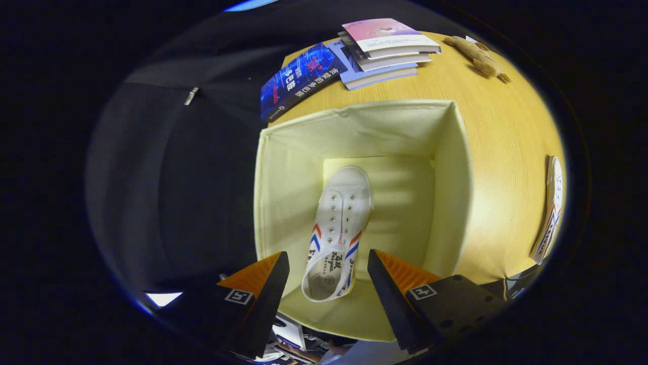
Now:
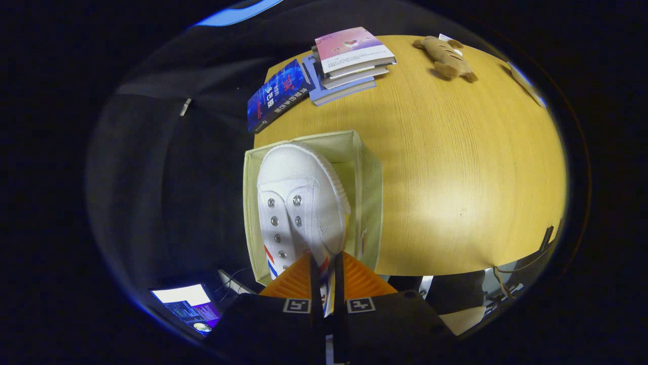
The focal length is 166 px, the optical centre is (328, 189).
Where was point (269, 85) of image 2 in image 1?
[288, 69]
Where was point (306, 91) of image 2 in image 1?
[336, 72]
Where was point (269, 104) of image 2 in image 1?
[289, 87]
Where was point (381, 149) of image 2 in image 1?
hidden
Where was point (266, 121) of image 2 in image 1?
[283, 107]
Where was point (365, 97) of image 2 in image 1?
[407, 84]
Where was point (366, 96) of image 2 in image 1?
[408, 83]
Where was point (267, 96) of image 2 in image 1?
[286, 79]
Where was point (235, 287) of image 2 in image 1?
hidden
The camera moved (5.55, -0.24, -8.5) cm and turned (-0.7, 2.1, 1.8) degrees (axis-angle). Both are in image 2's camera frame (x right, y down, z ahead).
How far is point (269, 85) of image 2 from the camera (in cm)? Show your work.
In image 1: (288, 69)
Lens distortion: too large to triangulate
Estimated depth ≈ 40.9 cm
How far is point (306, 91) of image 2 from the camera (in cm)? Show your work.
In image 1: (336, 72)
Lens distortion: too large to triangulate
Estimated depth ≈ 35.1 cm
